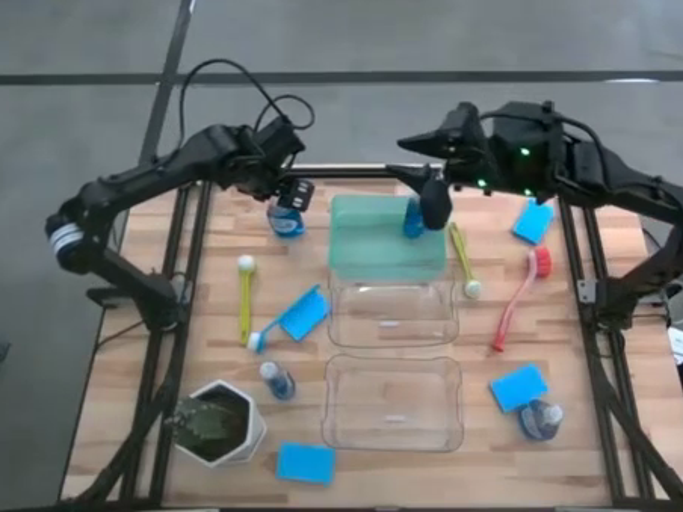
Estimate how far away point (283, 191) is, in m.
0.88
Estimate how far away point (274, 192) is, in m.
0.89
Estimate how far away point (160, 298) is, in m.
0.90
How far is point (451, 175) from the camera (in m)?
0.63
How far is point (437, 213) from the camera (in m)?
0.60
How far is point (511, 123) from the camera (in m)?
0.53
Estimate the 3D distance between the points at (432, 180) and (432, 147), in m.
0.10
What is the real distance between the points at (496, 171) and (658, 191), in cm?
20.1
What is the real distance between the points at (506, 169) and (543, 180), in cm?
4.7
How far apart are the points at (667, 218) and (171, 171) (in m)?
0.67
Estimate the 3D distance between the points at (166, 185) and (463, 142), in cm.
42.2
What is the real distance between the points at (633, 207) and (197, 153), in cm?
60.0
